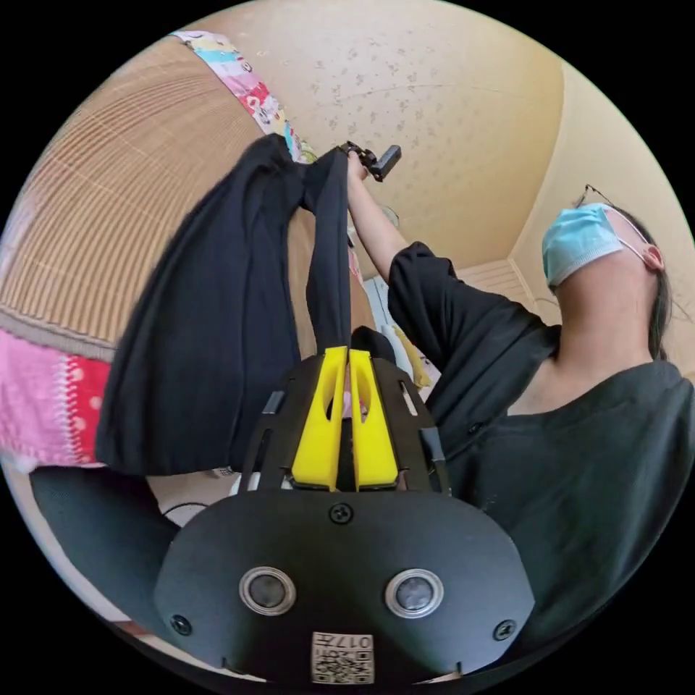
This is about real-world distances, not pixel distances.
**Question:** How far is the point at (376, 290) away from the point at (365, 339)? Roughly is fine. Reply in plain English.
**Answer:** The point at (376, 290) and the point at (365, 339) are 78 inches apart.

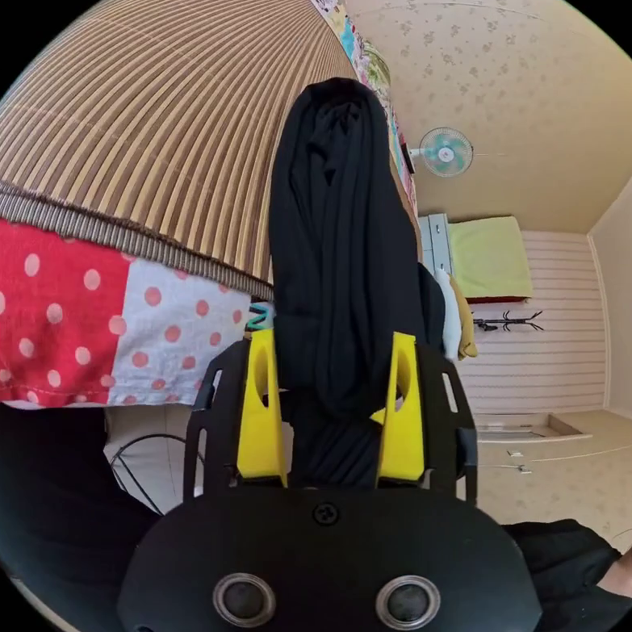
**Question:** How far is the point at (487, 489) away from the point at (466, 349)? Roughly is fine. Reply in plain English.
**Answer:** The point at (487, 489) and the point at (466, 349) are 31 inches apart.

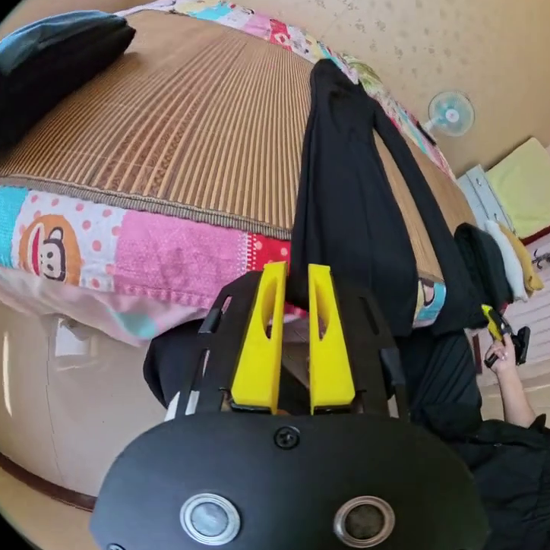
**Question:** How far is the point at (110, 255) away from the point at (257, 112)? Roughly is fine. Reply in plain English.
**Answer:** The point at (110, 255) and the point at (257, 112) are 13 inches apart.

